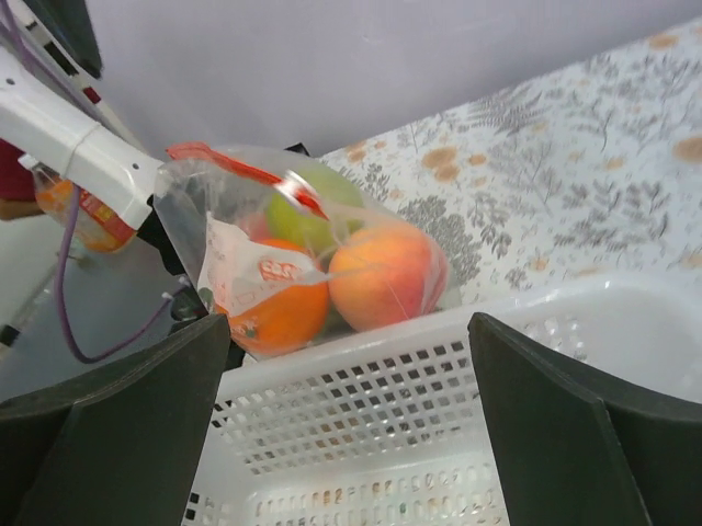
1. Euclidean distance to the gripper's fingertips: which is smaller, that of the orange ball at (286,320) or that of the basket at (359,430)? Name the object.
The orange ball.
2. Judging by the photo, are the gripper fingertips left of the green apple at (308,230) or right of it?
Right.
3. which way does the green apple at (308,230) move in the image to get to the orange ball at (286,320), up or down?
Down.
